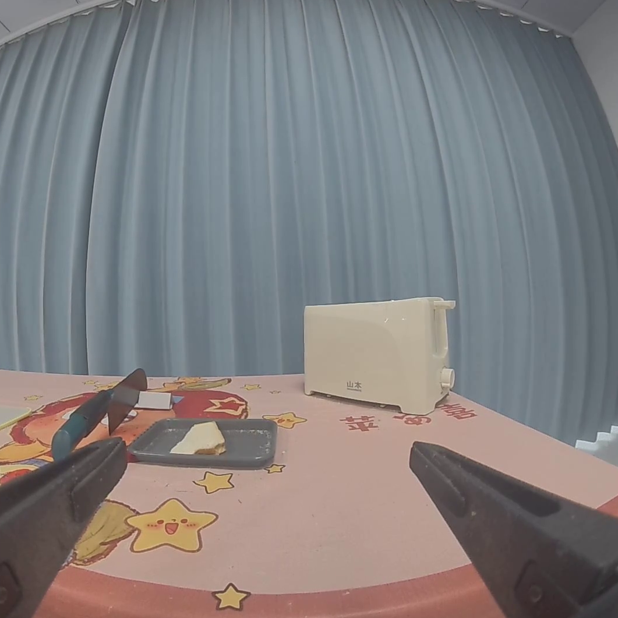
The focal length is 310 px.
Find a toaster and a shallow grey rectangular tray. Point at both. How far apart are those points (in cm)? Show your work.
Toaster: pixel (385, 353), depth ≈ 41.2 cm
Shallow grey rectangular tray: pixel (249, 441), depth ≈ 33.4 cm
Difference in the image plane ≈ 20.5 cm
Depth difference = 41.2 - 33.4 = 7.8 cm
Straight-line distance = √(difference in the image plane² + depth difference²) = √(20.5² + 7.8²) = 21.9 cm
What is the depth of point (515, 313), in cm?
116.3
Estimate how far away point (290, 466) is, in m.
0.274
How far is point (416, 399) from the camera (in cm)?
37.9
